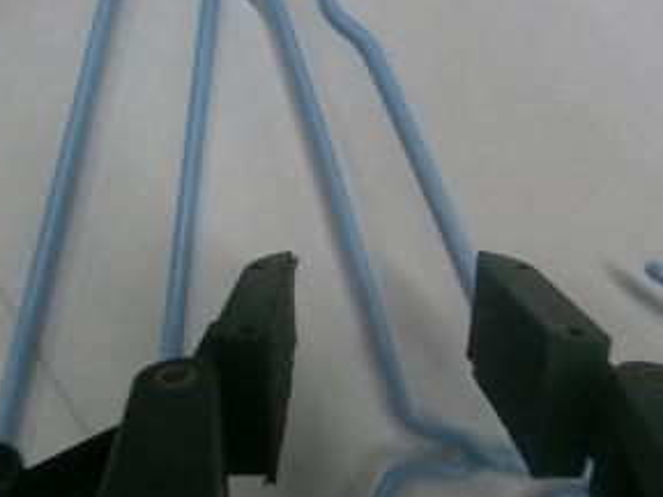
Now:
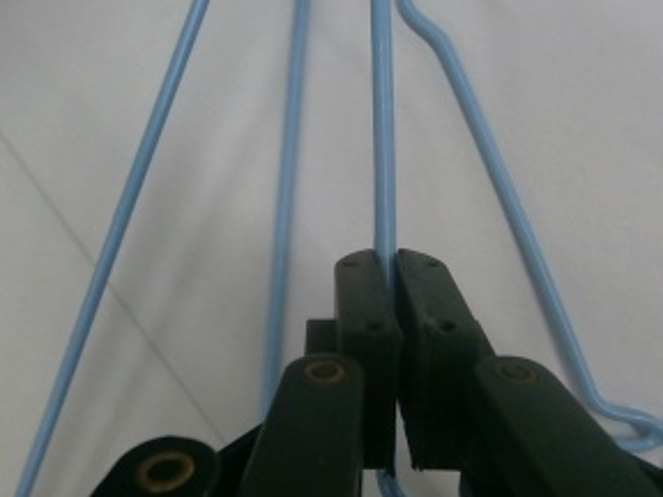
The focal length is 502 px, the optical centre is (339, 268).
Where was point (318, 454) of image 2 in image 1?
on the gripper
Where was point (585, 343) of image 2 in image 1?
hidden
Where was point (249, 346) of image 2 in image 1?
hidden
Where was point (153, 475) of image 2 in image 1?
on the gripper
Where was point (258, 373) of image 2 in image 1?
hidden
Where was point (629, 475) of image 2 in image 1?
on the gripper
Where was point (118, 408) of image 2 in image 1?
out of view
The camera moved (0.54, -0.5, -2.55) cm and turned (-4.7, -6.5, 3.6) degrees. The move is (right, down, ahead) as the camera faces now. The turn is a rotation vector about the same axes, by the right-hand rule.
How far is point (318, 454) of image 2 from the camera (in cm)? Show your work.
Same point in image 1: it moves with the camera, so can't triangulate
Depth by eye ≈ 5.5 cm
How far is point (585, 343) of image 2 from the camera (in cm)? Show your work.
Same point in image 1: hidden, so can't triangulate
Depth by eye ≈ 15.3 cm
